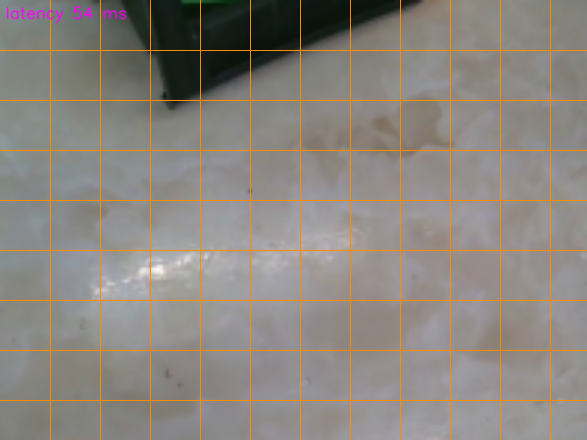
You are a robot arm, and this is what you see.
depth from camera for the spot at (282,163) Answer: 24.8 cm
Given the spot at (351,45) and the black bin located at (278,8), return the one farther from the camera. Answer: the spot at (351,45)
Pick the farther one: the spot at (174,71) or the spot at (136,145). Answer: the spot at (136,145)
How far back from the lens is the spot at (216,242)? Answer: 23.5 cm
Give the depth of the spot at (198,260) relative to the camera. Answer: 23.2 cm
